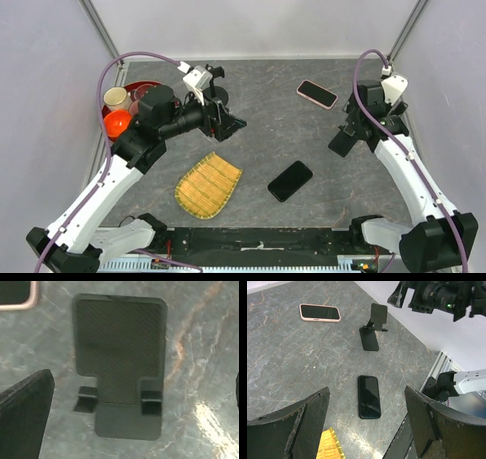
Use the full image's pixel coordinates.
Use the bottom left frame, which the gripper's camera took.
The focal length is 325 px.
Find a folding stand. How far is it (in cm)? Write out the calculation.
Position in the image: (119, 364)
Edge pixels: (76, 365), (164, 369)
Size in the image = sqrt((164 - 76)^2 + (369 - 365)^2) = 88 px
True size ≈ 6.7 cm
Depth = focal length * true size / size in the image = 325 * 6.7 / 88 = 24.7 cm
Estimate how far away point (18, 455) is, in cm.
11.0
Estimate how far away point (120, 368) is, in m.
0.248
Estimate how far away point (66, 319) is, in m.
0.366
